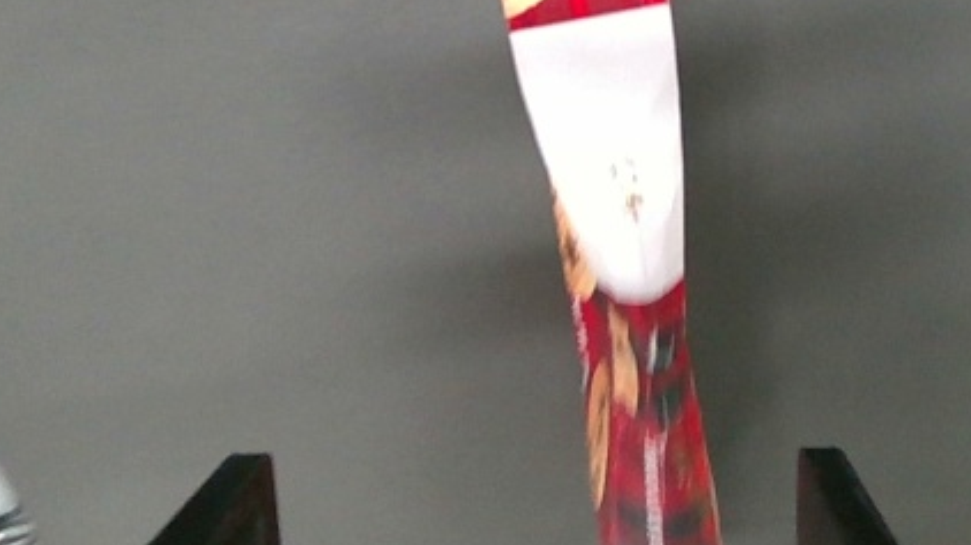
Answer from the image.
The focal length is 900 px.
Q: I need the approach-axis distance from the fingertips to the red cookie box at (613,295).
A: 0.08 m
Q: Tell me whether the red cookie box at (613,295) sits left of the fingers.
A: No
